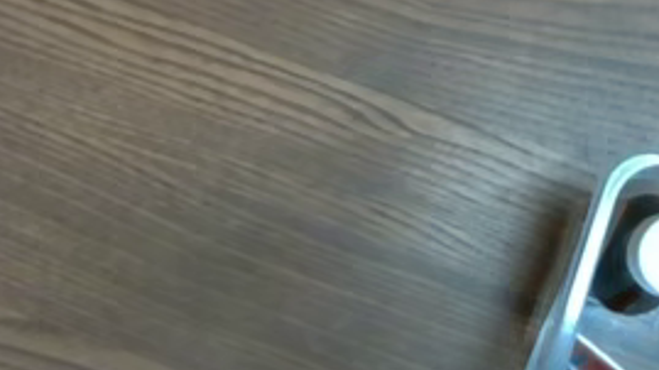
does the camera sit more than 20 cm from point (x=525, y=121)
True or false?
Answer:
True.
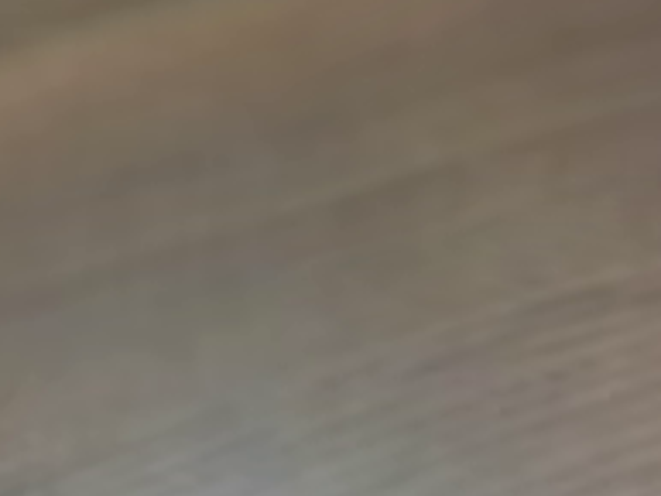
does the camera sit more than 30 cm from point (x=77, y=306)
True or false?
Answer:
True.
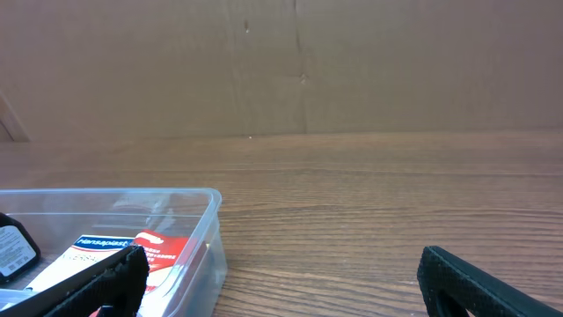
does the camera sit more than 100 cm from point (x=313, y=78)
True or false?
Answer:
False.
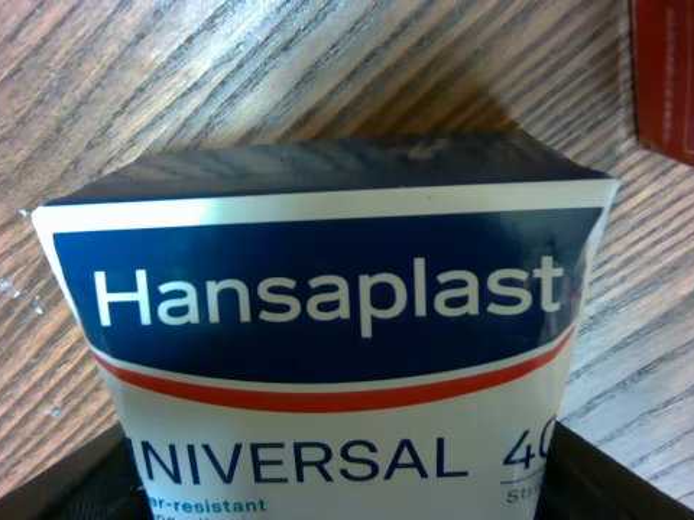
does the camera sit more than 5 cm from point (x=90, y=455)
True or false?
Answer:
True.
